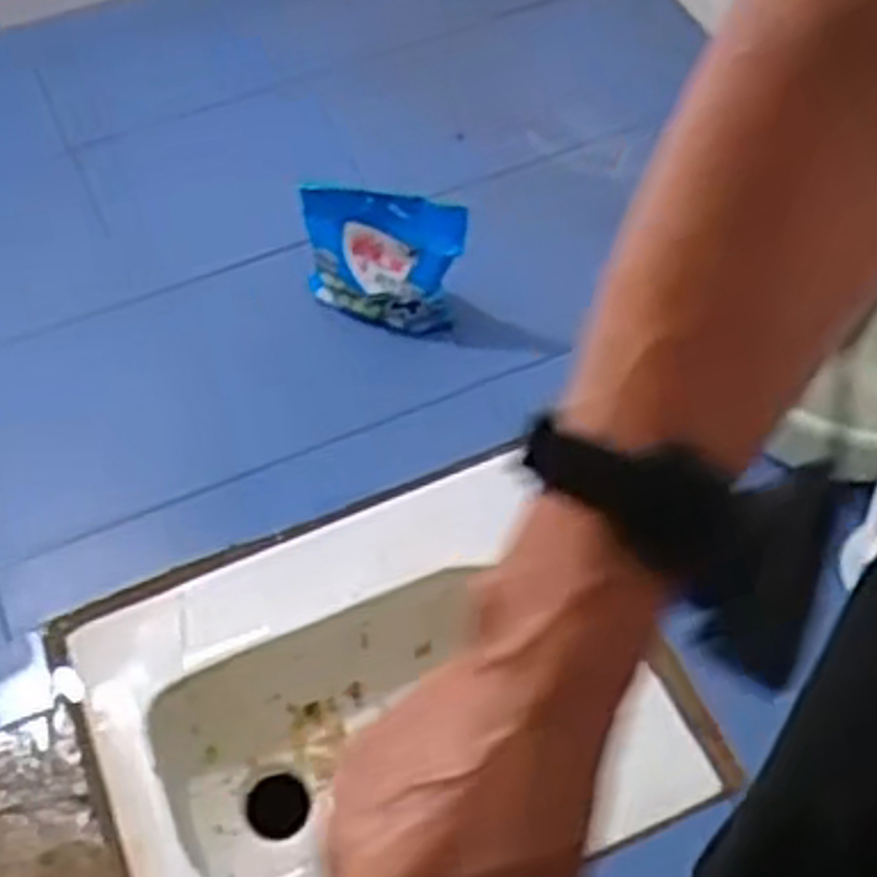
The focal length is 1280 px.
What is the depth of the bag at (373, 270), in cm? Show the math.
Opposite edges: (304, 229), (468, 229)
Real size ≈ 19.4 cm
Size in the image = 468 - 304 = 164 px
Distance = focal length · real size / size in the image = 1280 · 19.4 / 164 = 151.4 cm
